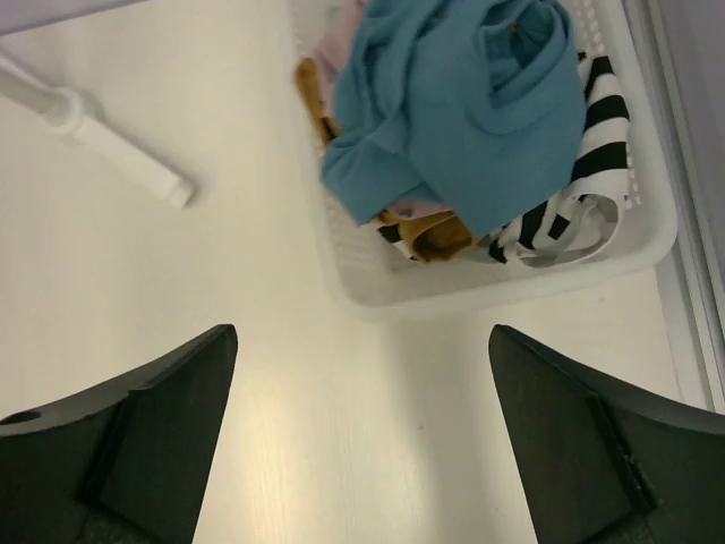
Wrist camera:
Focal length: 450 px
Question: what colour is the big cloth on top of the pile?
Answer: blue, slightly teal

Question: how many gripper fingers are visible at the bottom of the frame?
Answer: two

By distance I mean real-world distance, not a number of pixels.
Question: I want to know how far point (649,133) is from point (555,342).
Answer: approximately 198 mm

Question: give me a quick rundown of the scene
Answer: Wrist view looking down at a pale, smooth surface, with two dark gripper fingers at the bottom corners. A white plastic basket at the upper right holds a loose pile of fabric, including blue, mustard, pink and black-and-white striped pieces. A white rod-like object is at the upper left.

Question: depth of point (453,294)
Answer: approximately 342 mm

